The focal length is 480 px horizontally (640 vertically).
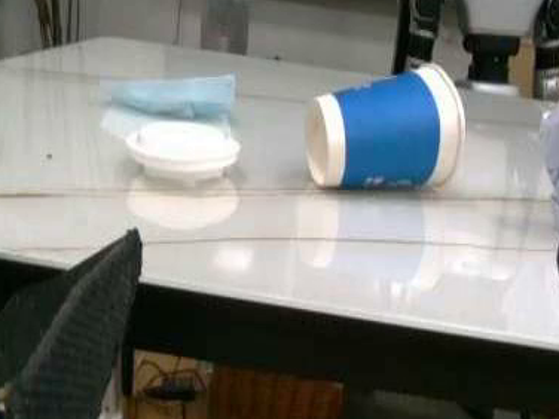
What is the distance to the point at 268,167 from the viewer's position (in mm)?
446

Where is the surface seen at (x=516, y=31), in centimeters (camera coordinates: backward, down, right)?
(-100.8, -28.4, 50.8)

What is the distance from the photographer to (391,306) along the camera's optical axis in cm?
27.3

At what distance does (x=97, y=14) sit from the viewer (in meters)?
2.638

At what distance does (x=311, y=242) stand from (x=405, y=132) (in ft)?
0.407

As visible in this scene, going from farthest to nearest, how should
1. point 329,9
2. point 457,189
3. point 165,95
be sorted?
point 329,9 → point 165,95 → point 457,189

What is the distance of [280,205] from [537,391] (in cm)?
20.1

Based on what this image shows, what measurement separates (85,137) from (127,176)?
96 mm

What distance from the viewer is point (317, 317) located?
0.882ft

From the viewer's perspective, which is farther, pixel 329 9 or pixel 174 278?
pixel 329 9

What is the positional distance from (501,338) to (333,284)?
9.8cm

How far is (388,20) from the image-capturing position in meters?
2.464

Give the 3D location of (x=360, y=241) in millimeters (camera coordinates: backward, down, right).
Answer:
(-340, 17, 59)

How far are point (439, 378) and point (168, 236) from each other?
7.18 inches

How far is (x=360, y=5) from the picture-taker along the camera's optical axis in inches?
97.25

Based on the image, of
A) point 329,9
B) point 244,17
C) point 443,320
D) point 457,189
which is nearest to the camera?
point 443,320

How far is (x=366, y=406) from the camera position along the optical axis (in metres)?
1.257

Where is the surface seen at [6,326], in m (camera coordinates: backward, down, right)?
(-0.085, 0.015, -0.048)

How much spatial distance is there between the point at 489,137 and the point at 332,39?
1981mm

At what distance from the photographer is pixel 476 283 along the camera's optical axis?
0.304 meters

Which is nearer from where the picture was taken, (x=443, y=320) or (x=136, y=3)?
(x=443, y=320)

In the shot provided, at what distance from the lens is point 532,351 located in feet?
0.849

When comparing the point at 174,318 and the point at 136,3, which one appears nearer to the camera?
the point at 174,318
